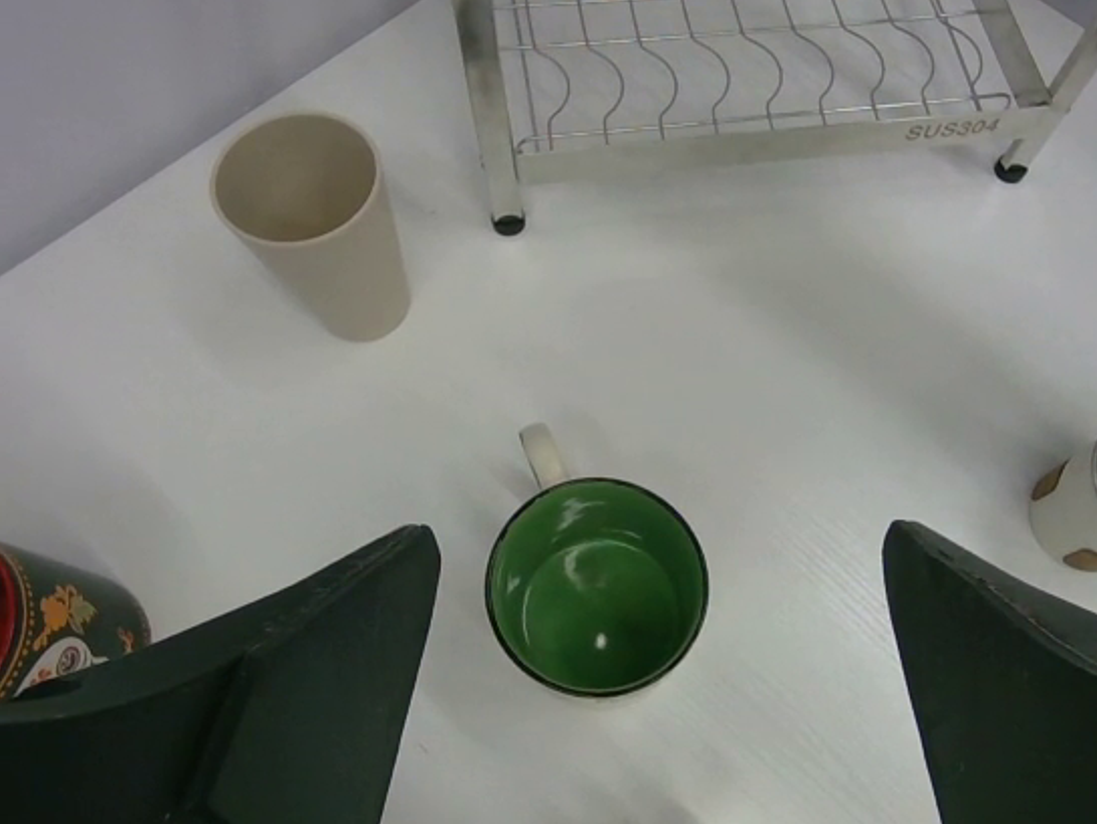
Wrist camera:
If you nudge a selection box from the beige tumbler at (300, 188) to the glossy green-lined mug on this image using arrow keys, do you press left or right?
right
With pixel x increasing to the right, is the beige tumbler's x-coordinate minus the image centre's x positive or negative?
negative
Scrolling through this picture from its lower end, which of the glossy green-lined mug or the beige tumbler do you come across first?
the glossy green-lined mug
